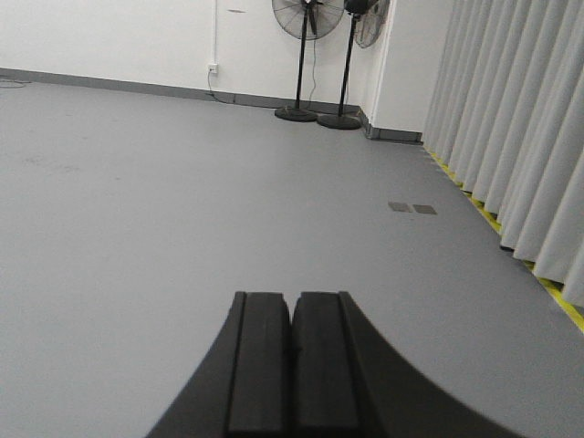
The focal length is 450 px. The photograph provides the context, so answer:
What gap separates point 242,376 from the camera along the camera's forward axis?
0.334ft

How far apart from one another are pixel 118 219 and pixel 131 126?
1477mm

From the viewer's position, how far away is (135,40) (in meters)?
4.07

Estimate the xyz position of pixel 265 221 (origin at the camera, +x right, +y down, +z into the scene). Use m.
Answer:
(-0.131, 0.079, 2.193)

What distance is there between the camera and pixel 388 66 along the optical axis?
135.38 inches

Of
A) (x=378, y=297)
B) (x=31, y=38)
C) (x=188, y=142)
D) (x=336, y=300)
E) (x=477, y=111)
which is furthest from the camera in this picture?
(x=31, y=38)

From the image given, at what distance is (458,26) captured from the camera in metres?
3.05

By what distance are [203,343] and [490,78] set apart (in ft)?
6.93

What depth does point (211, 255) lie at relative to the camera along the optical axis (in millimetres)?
1861

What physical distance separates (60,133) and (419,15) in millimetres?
2611

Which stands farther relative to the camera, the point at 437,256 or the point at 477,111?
the point at 477,111

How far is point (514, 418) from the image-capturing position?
1.24 m

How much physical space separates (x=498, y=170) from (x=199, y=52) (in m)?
2.88

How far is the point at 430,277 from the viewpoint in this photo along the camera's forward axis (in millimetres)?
1871

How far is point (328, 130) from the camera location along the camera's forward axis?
148.87 inches

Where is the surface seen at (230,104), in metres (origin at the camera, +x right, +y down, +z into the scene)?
(-0.586, -0.941, 4.245)

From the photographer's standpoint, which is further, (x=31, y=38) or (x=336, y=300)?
(x=31, y=38)

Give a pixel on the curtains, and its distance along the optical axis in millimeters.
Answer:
[520, 137], 2198 millimeters
